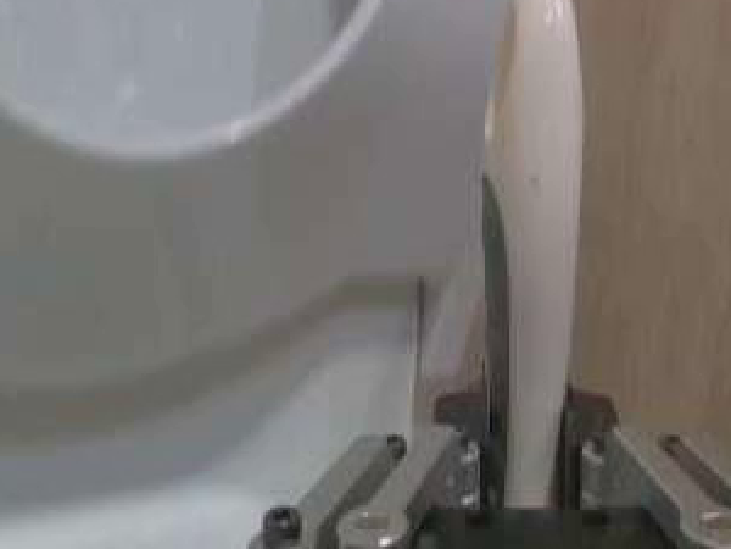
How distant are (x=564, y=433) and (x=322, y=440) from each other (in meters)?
0.17

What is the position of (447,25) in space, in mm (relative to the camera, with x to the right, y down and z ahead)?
(30, -71, 296)

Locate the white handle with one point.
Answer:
(532, 233)

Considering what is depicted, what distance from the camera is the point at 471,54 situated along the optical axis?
306 mm

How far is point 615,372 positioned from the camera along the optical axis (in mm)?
650

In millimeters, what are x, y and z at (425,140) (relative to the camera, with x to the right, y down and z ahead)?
(22, -39, 302)

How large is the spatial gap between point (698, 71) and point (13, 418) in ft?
1.68

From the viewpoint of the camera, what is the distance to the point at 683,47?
23.69 inches

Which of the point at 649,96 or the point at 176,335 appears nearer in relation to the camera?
the point at 176,335

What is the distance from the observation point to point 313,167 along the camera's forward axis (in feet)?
0.91

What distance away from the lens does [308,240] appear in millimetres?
290

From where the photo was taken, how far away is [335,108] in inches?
10.77

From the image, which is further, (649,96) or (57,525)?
(649,96)

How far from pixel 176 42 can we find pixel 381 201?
0.349 ft

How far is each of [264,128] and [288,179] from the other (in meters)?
0.02

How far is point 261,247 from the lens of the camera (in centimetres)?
28.2

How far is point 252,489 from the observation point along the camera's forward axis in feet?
1.05
